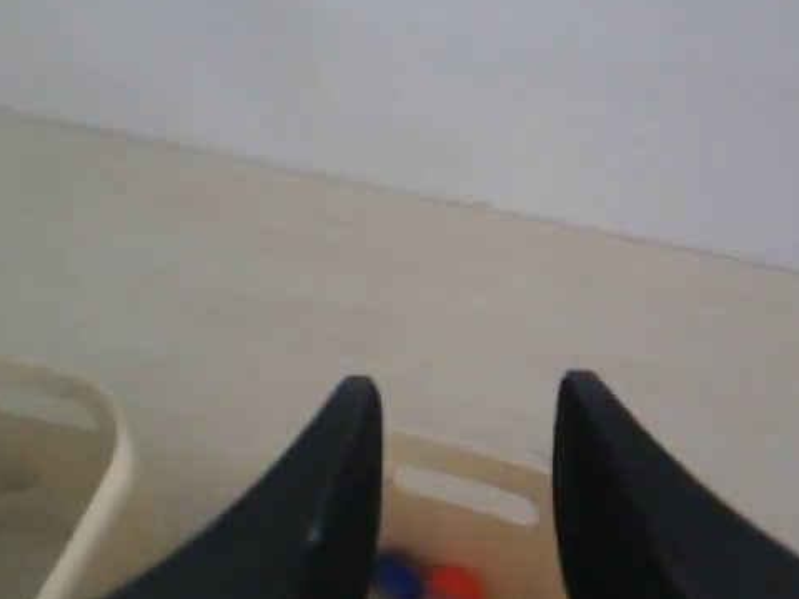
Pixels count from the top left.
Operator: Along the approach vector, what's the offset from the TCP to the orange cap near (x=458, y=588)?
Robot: About 273 millimetres
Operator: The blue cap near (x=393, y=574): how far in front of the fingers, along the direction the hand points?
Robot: About 275 millimetres
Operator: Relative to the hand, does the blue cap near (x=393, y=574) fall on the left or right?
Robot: Left
